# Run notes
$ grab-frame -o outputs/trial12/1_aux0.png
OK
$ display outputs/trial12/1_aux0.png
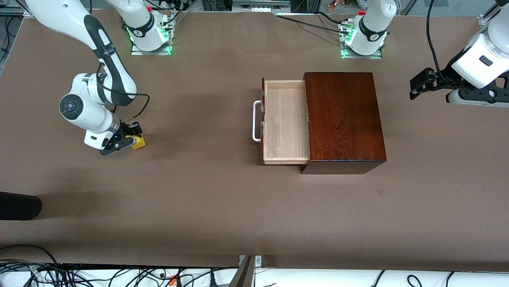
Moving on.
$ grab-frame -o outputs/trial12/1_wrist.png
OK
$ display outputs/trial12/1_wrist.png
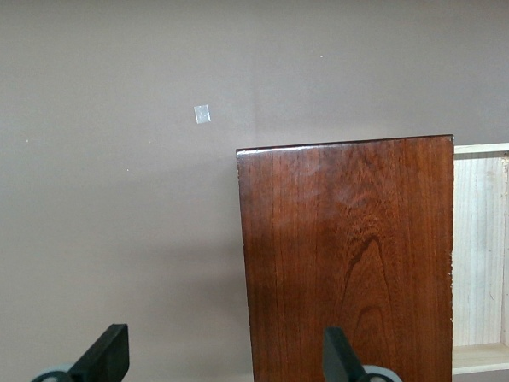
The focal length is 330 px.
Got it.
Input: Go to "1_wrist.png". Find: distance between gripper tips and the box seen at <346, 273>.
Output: Around 270 mm
